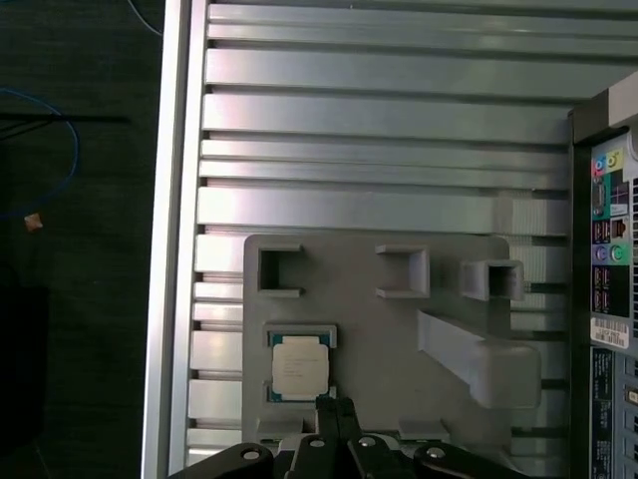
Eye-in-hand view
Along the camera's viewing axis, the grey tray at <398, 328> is 31.9 cm out.
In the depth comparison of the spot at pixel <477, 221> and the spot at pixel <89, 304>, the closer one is the spot at pixel <477, 221>.
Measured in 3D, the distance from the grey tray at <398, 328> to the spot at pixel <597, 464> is 18.6 cm.
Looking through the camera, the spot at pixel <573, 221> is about 31.4 cm away.
